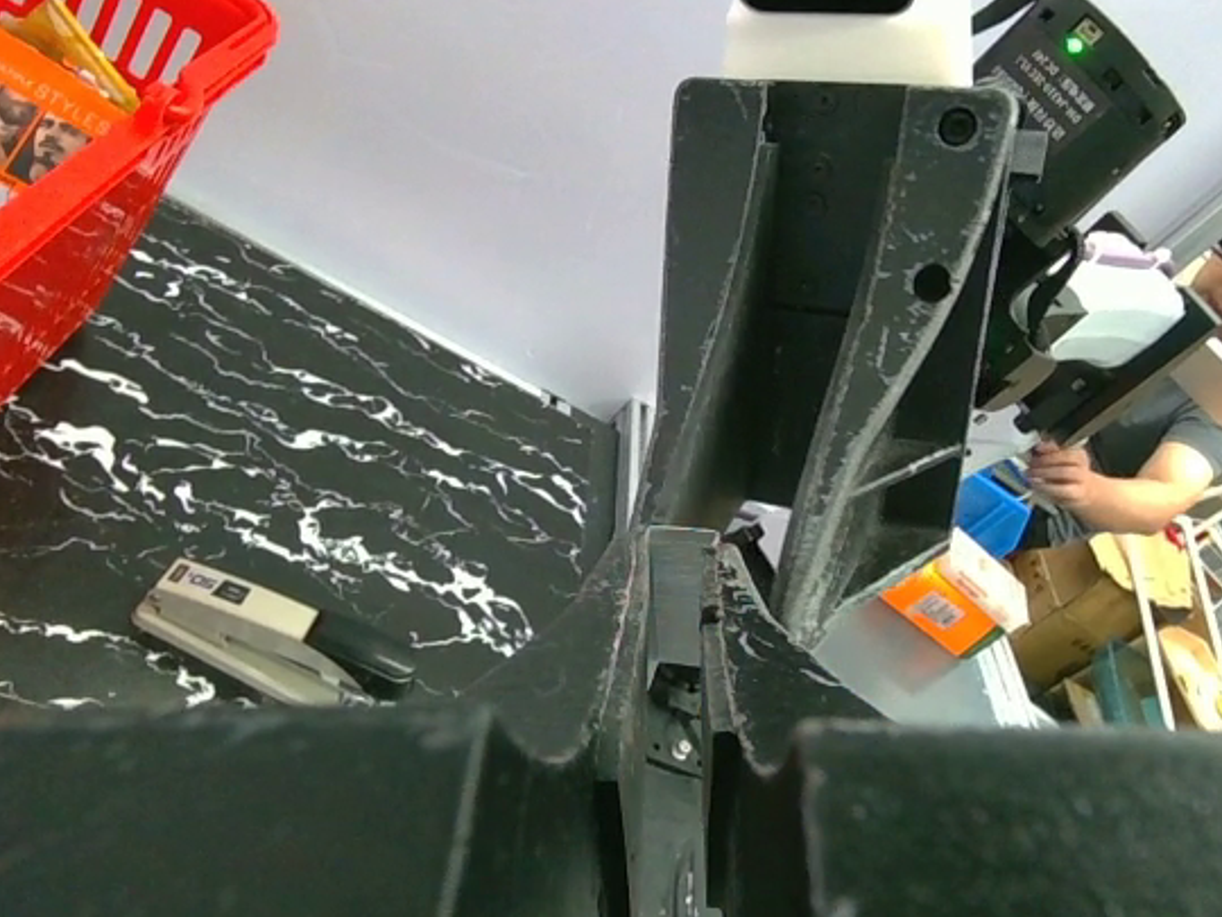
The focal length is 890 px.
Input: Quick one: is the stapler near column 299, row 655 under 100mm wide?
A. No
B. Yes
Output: B
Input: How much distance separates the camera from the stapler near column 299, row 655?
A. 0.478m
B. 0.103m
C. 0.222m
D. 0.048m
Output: A
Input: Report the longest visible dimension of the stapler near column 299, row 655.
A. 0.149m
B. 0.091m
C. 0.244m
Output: A
